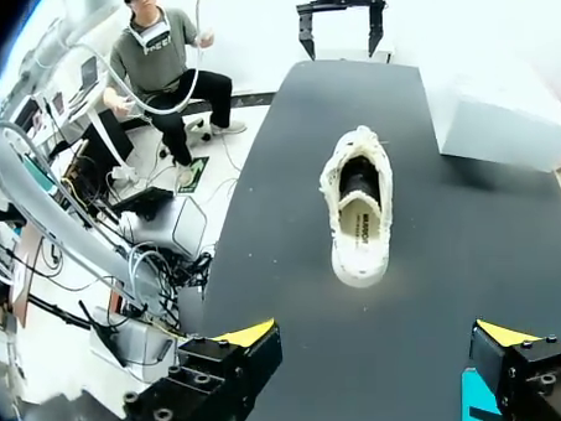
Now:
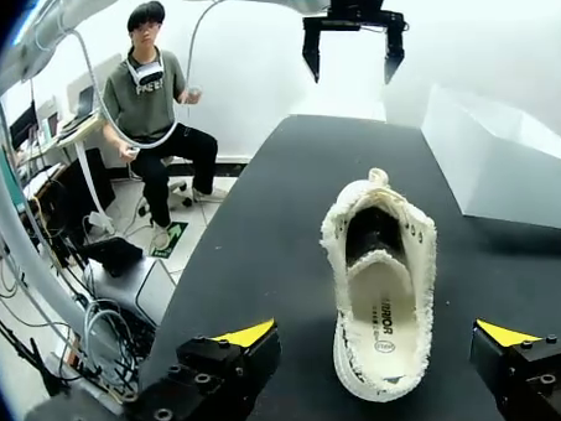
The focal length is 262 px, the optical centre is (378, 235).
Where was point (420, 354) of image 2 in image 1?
[381, 257]
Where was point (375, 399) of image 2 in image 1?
[352, 283]
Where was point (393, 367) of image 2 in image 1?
[365, 264]
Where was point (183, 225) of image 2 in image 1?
[205, 159]
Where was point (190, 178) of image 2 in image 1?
[207, 115]
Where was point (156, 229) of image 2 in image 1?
[179, 168]
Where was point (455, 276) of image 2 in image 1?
[423, 204]
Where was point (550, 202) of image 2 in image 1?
[522, 148]
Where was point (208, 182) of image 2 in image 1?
[225, 117]
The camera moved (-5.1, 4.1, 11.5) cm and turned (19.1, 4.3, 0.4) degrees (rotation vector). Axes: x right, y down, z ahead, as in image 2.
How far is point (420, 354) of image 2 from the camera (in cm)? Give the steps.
Match in image 1: (381, 257)
Lens distortion: too large to triangulate
Depth ≈ 18.7 cm
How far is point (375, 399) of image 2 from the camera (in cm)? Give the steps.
Match in image 1: (352, 283)
Lens distortion: too large to triangulate
Depth ≈ 18.3 cm
